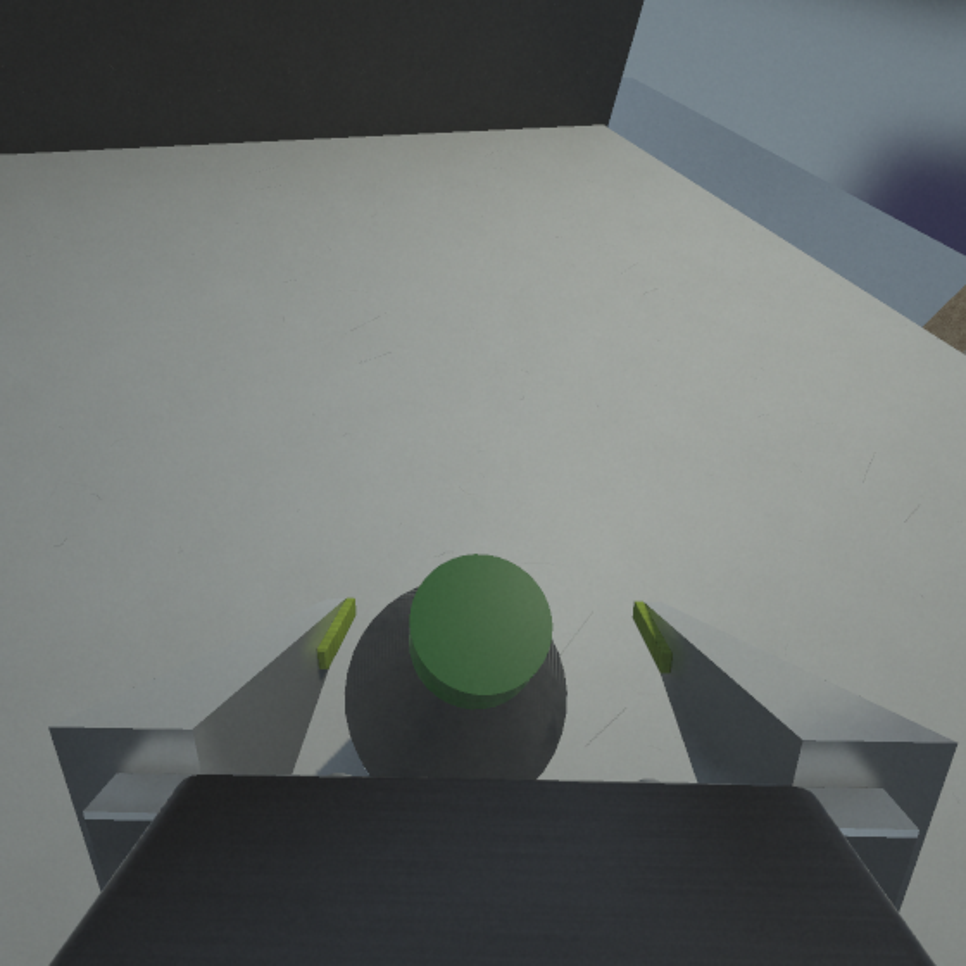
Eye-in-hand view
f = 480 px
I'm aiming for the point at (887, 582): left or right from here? right
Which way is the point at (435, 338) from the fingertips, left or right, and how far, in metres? left by 0.053
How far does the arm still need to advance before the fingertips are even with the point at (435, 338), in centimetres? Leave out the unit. 33.6
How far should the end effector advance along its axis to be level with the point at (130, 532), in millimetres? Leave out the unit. 150
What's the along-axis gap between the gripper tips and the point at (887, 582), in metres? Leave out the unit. 0.200
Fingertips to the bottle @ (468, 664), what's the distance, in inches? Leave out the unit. 1.0
